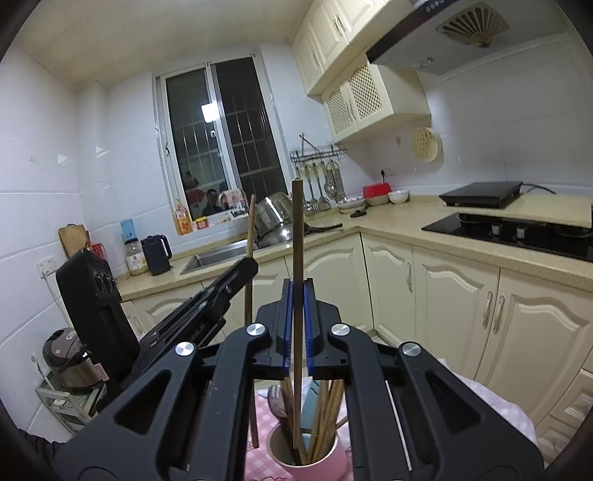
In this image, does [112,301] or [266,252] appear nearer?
[112,301]

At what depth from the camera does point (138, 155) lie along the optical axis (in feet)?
4.362

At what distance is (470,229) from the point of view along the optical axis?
2.197ft

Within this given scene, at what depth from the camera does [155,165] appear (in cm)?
139.2

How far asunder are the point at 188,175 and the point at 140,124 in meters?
0.604

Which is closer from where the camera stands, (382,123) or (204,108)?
(382,123)

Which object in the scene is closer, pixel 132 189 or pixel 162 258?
pixel 162 258

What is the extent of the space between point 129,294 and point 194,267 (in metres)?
0.440

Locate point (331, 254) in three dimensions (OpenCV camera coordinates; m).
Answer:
(0.173, 0.143, 1.212)

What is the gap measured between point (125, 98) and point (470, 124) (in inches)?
93.88

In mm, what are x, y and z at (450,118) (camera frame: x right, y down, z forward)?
(855, -619, 970)

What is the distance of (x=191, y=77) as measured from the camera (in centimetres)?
147.7

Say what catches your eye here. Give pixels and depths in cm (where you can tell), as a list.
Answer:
- sink (218,255)
- pink checked cloth (263,417): 30.4 cm
- white cloth (492,399)
- pink cup (310,458)
- hob (519,229)

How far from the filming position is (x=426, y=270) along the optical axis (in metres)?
0.789

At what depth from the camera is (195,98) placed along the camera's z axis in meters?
1.521

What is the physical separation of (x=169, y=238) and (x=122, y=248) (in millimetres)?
387

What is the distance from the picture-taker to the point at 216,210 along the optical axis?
1682 mm

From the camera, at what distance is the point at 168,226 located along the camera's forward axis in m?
1.468
